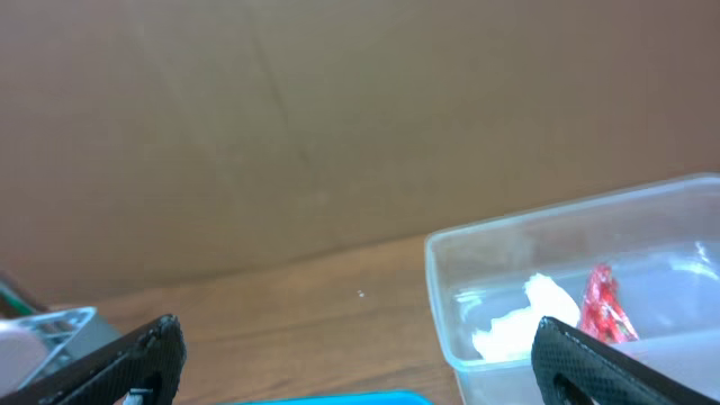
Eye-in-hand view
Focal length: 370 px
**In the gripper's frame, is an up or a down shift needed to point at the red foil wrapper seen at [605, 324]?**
down

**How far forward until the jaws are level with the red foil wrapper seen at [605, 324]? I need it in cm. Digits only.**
20.6

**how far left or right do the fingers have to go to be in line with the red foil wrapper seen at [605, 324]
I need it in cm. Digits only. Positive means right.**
+24.6

